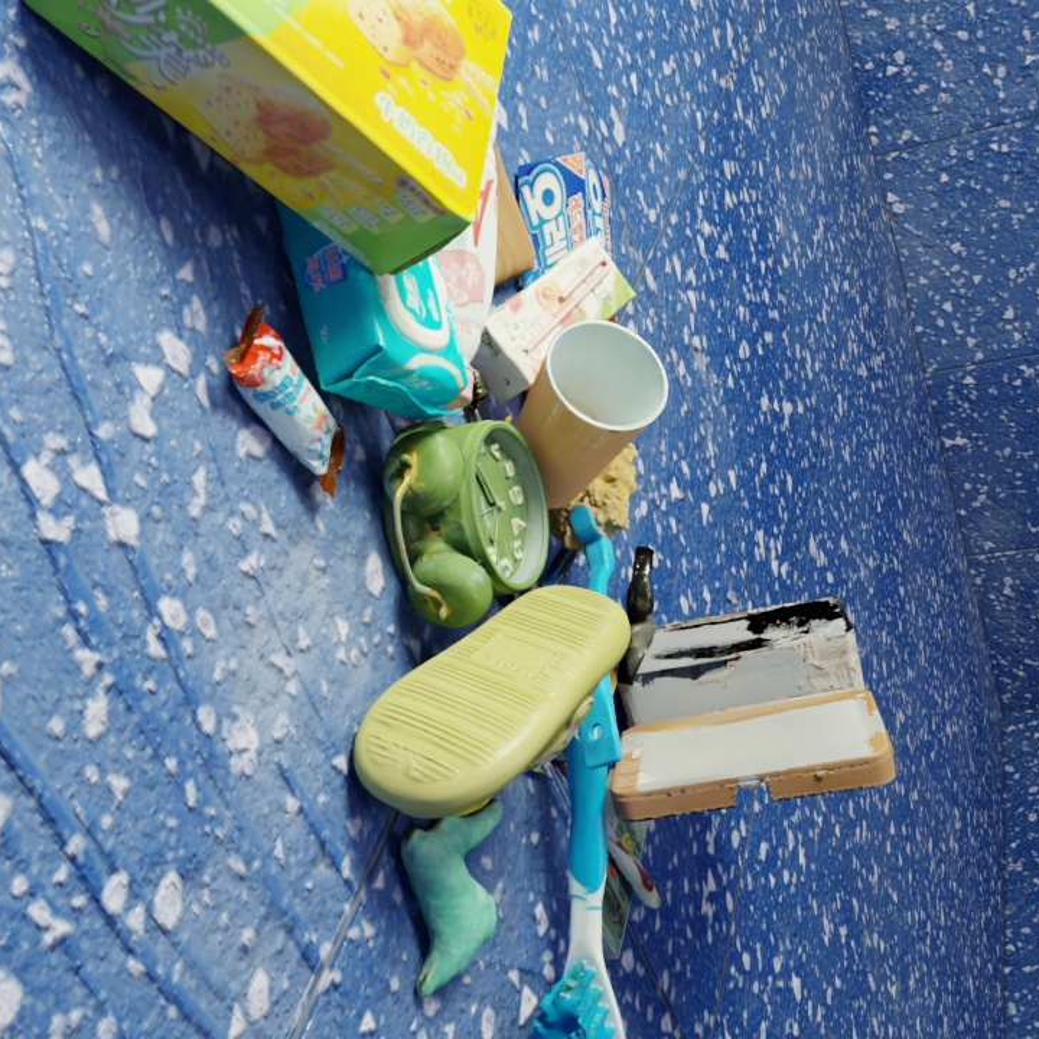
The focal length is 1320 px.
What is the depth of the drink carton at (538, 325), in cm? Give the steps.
Edges: (480, 375), (614, 262)
Actual size across the view ≈ 11.6 cm
Apparent size = √((614 − 480)² + (375 − 262)²) = 175 px
Distance = focal length × actual size ÷ apparent size = 1320 × 11.6 ÷ 175 = 87.5 cm
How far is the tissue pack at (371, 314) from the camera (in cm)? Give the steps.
Edges: (278, 205), (442, 416)
Actual size across the view ≈ 14.2 cm
Apparent size = √((442 − 278)² + (416 − 205)²) = 267 px
Distance = focal length × actual size ÷ apparent size = 1320 × 14.2 ÷ 267 = 70.2 cm
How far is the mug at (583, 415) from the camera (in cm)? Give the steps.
Edges: (647, 343), (534, 460)
Actual size across the view ≈ 10.3 cm
Apparent size = √((647 − 534)² + (460 − 343)²) = 163 px
Distance = focal length × actual size ÷ apparent size = 1320 × 10.3 ÷ 163 = 83.4 cm
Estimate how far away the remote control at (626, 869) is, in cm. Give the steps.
Edges: (613, 804), (611, 960)
Actual size across the view ≈ 11.3 cm
Apparent size = √((613 − 611)² + (960 − 804)²) = 156 px
Distance = focal length × actual size ÷ apparent size = 1320 × 11.3 ÷ 156 = 95.6 cm
